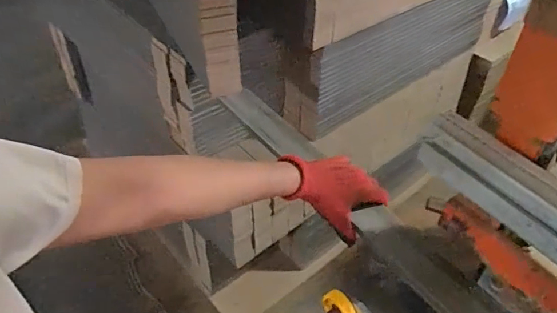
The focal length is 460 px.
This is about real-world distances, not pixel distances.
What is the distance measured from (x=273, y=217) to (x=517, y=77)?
891mm

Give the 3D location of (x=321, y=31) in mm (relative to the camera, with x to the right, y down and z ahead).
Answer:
(96, -275, 984)

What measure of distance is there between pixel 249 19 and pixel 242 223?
0.556 meters

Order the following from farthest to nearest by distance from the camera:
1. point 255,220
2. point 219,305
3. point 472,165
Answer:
point 219,305 → point 255,220 → point 472,165

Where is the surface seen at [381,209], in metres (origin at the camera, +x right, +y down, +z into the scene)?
(0.149, 0.074, 0.653)

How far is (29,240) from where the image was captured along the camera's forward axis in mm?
377

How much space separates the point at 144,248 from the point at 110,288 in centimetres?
17.6

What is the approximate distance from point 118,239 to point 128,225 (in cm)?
117.8

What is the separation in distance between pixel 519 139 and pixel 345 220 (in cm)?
26.1

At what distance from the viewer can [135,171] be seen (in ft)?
1.597

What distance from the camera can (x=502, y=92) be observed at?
1.571 feet

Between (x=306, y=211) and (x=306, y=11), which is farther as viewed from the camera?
(x=306, y=211)

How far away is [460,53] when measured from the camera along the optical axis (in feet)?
5.359

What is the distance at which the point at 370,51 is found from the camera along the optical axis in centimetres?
112.4

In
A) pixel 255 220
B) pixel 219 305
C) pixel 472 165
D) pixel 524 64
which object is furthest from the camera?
pixel 219 305

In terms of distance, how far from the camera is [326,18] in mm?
964

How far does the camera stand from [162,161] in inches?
20.16

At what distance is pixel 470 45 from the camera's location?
5.415 ft

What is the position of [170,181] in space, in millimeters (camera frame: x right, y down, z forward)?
(-114, 26, 503)

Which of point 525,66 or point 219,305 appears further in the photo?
point 219,305

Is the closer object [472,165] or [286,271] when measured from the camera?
[472,165]

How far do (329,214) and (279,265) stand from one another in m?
1.041

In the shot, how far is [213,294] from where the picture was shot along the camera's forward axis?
1.538 m
